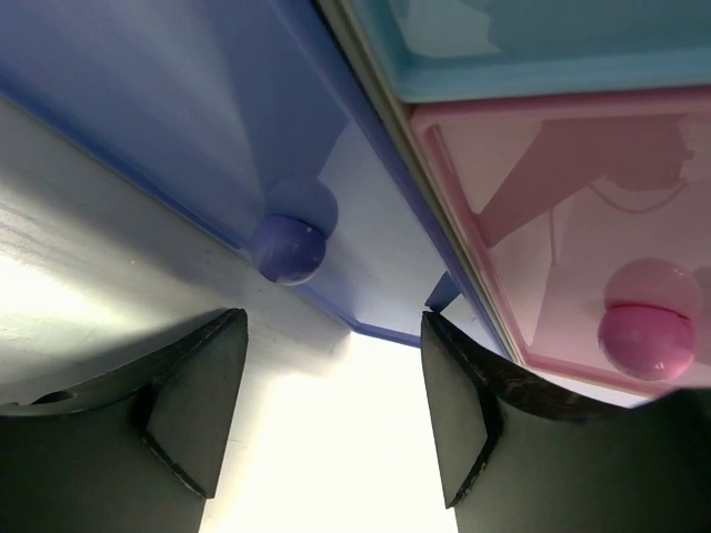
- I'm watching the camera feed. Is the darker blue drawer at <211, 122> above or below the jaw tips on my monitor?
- above
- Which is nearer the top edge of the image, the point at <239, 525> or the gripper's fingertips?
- the gripper's fingertips
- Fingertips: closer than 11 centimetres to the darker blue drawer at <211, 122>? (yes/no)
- yes
